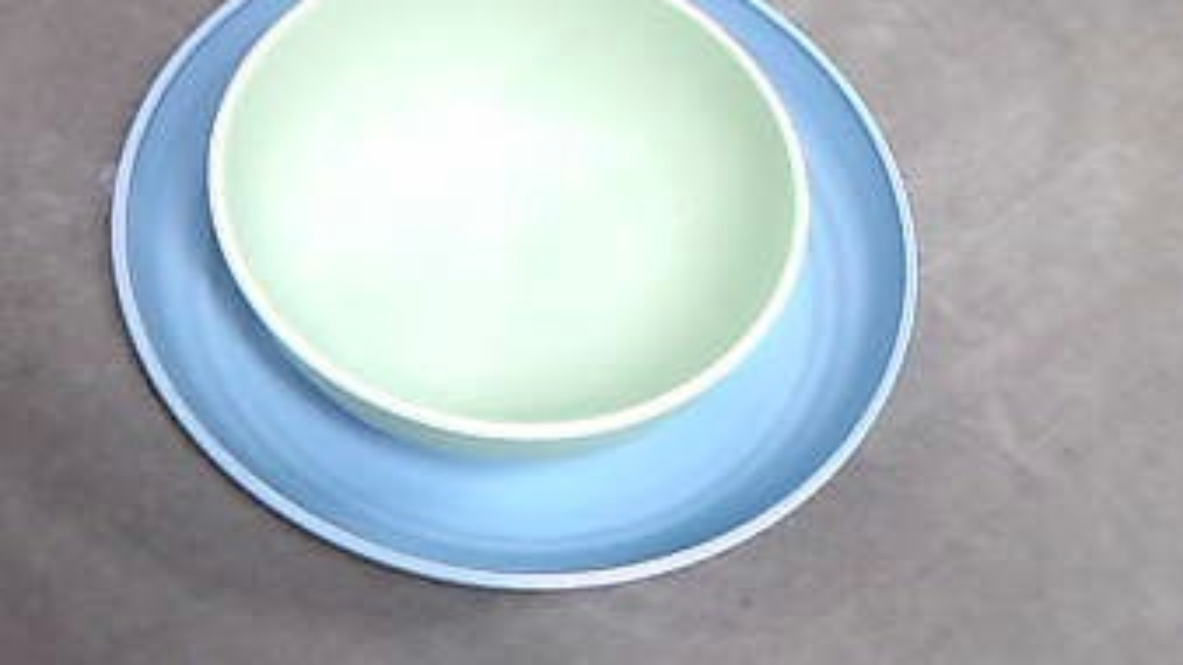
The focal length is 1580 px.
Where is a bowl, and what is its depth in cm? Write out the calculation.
Pixel: (512, 201)
Edge pixels: (211, 196), (806, 196)
Size in pixels = 806 - 211 = 595 px
Actual size ≈ 14.4 cm
Distance from the camera = focal length * actual size / size in pixels = 1580 * 14.4 / 595 = 38.2 cm
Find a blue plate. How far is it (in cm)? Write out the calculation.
Pixel: (708, 477)
Edge pixels: (113, 253), (915, 253)
Size in pixels = 915 - 113 = 802 px
Actual size ≈ 20.3 cm
Distance from the camera = focal length * actual size / size in pixels = 1580 * 20.3 / 802 = 40.0 cm
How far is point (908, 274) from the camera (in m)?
0.421
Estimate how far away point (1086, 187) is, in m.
0.467
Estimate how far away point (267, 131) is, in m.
0.389
